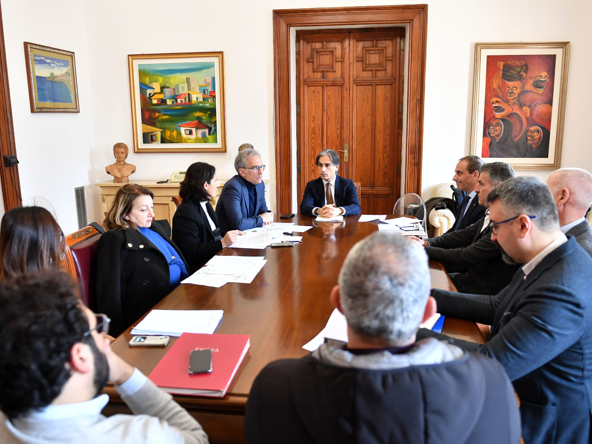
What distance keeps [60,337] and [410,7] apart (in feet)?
17.3

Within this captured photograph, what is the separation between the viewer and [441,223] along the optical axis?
4642 mm

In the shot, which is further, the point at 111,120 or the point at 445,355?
the point at 111,120

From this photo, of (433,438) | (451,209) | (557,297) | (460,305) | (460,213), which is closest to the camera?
(433,438)

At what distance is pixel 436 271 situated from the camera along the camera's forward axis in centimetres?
241

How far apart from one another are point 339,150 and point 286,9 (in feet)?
5.65

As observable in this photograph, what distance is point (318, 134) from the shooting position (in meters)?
5.81

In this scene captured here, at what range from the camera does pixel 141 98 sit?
18.6ft

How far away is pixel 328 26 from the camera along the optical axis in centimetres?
537

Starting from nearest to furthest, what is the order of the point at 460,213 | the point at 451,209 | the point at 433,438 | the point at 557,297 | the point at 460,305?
the point at 433,438 → the point at 557,297 → the point at 460,305 → the point at 460,213 → the point at 451,209

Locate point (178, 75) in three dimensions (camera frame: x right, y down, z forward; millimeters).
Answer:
(-1394, -1736, 5574)

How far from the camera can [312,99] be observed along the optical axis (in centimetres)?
575

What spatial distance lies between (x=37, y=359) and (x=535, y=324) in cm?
121

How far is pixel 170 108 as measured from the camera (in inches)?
223

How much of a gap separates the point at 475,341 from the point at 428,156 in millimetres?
4158

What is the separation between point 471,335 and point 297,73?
4.65 metres

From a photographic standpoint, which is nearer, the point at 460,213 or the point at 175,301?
the point at 175,301

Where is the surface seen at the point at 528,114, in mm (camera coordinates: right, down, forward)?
(2564, -1182, 5249)

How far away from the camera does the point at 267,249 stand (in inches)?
113

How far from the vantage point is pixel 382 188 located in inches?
232

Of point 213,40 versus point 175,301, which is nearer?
point 175,301

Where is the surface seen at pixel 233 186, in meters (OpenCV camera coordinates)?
(-0.48, -0.27, 3.67)

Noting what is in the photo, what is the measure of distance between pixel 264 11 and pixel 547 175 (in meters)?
3.70
